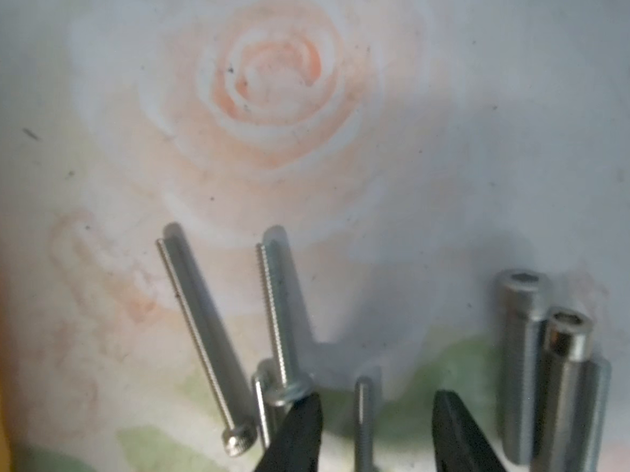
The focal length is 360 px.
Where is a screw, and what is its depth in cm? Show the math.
Pixel: (239, 435)
Opposite edges: (172, 237), (244, 451)
Size in pixels = √((244 − 172)² + (451 − 237)²) = 226 px
Actual size ≈ 5.7 cm
Depth = focal length × actual size / size in pixels = 360 × 5.7 / 226 = 9.1 cm
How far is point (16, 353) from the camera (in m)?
0.097
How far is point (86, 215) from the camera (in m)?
0.093
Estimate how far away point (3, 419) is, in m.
0.099
